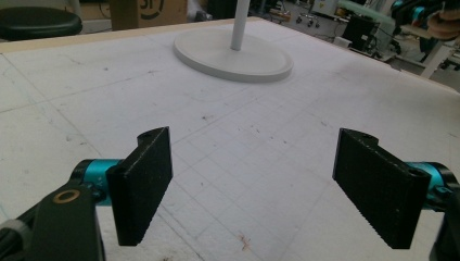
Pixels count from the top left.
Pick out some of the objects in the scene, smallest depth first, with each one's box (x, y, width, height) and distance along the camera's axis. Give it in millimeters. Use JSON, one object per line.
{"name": "white round base stand", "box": [175, 29, 118, 54], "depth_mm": 381}
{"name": "black stool", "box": [0, 7, 82, 34], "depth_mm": 836}
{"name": "cardboard box", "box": [108, 0, 80, 30], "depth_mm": 1540}
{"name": "cardboard box", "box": [80, 2, 31, 19], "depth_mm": 2075}
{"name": "black computer tower", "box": [342, 15, 37, 36], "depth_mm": 2638}
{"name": "office chair", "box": [296, 0, 24, 28], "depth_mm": 3651}

